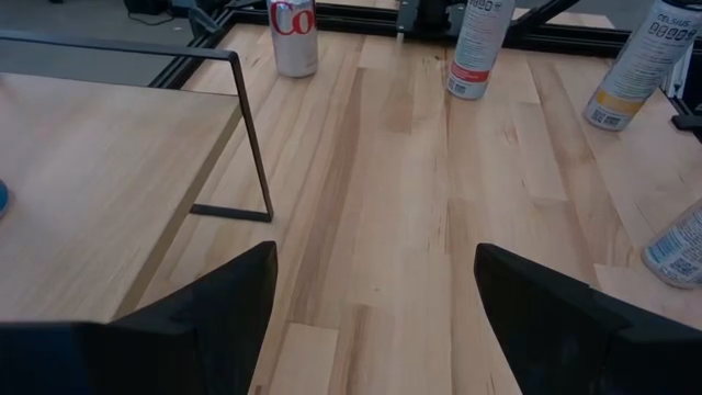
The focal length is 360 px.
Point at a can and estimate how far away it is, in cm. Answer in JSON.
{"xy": [661, 40], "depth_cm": 38.7}
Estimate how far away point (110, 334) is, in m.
0.04
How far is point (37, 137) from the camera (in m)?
0.22
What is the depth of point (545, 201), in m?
0.40
